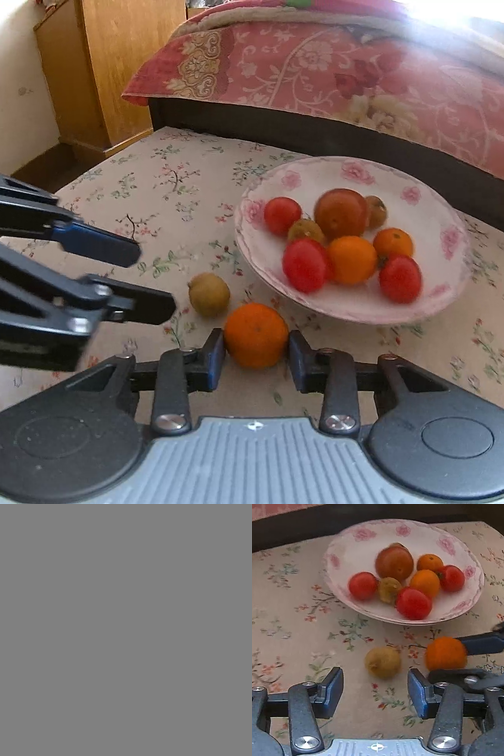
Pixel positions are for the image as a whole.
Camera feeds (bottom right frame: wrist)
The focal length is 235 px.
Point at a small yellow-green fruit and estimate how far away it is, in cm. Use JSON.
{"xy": [383, 662], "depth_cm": 18.4}
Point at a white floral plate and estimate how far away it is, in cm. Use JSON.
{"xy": [459, 543], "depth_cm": 27.6}
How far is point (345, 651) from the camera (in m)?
0.211
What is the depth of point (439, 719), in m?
0.075
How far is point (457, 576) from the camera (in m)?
0.241
